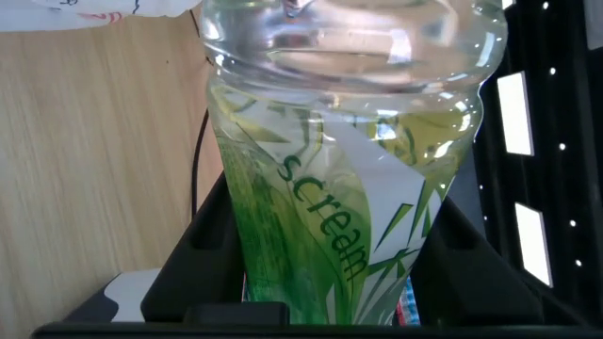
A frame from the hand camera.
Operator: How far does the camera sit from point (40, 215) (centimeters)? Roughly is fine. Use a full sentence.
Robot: Point (40, 215) is at a depth of 15 centimeters.
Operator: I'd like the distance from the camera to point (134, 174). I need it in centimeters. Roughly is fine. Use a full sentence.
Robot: Point (134, 174) has a depth from the camera of 22 centimeters.
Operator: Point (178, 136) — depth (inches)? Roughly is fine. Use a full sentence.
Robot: The depth of point (178, 136) is 12 inches.
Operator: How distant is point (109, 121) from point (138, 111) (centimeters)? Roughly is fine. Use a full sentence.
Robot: Between point (138, 111) and point (109, 121), the distance is 4 centimeters.
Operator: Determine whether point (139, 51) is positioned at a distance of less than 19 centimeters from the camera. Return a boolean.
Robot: false
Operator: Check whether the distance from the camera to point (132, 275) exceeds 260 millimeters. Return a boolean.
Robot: false
